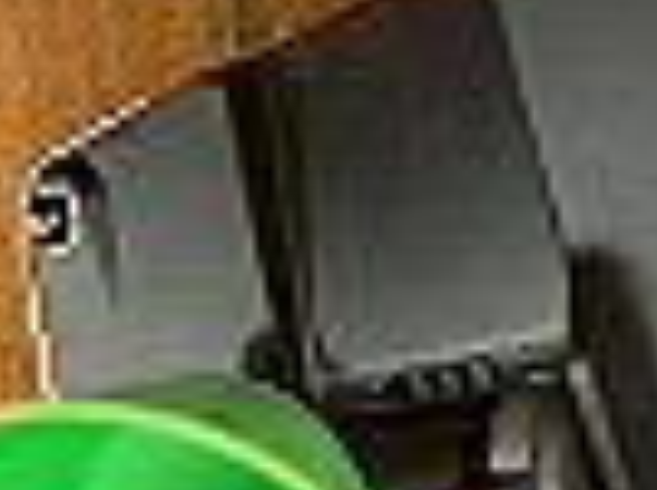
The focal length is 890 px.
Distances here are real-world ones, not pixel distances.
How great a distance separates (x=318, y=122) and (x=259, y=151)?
44 mm

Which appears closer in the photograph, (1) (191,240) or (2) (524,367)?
(2) (524,367)

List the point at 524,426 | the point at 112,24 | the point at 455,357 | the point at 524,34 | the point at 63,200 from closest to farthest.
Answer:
the point at 524,426 < the point at 524,34 < the point at 455,357 < the point at 63,200 < the point at 112,24

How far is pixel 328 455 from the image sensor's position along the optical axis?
15.8 centimetres

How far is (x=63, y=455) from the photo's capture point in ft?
0.547

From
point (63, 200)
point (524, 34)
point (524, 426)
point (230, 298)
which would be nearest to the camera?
point (524, 426)

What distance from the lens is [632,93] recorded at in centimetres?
44.3

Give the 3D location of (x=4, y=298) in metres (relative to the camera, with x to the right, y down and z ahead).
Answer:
(-0.414, 0.069, 1.107)

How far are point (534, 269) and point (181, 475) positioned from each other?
348 millimetres

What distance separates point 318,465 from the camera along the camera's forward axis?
0.147m

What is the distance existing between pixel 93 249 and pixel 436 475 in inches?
13.53

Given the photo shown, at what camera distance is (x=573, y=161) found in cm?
45.5

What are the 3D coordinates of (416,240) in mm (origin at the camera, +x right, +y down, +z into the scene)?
(52, -3, 539)

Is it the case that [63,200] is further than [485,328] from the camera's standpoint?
Yes

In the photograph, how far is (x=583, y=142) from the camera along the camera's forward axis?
1.487 ft

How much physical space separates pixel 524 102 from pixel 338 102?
14.9 centimetres

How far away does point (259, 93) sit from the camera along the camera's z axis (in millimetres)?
605

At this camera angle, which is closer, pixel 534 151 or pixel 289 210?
pixel 534 151

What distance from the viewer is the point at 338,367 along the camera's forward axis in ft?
1.856

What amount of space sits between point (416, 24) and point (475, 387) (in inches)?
8.81

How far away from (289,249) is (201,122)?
0.346ft

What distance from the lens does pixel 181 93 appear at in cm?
60.3

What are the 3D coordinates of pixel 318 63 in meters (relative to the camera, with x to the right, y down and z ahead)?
(-0.007, -0.123, 0.597)
